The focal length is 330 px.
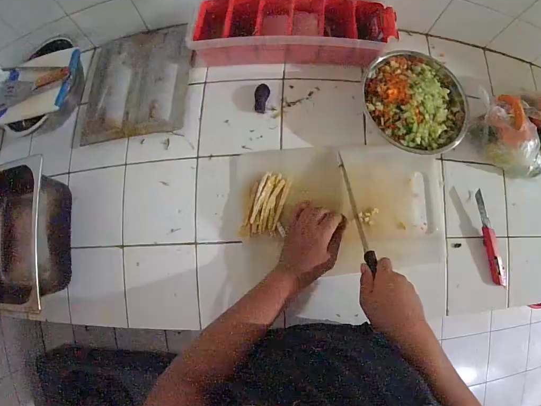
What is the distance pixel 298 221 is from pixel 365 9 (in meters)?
0.411

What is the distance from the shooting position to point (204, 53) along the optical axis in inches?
23.59

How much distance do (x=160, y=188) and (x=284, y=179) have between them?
0.235m

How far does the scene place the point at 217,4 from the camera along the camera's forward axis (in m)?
0.535

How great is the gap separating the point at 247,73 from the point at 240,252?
344mm

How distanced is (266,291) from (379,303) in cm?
16.8

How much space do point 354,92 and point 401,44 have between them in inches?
6.79

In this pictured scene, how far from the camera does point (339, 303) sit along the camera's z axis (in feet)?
1.847

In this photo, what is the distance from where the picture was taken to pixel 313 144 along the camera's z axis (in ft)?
1.932

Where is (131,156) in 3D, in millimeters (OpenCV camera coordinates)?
(-280, -98, 603)

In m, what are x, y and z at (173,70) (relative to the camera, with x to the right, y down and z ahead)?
(-0.206, -0.269, 0.604)

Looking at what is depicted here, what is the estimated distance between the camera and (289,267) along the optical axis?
49.6 centimetres

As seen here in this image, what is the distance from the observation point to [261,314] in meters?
0.446

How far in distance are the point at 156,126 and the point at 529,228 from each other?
2.636ft

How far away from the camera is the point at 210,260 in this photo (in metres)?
0.561

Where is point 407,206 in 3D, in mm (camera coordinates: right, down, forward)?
(249, 3, 559)

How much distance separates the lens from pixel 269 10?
1.747ft

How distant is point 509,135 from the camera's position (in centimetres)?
47.9
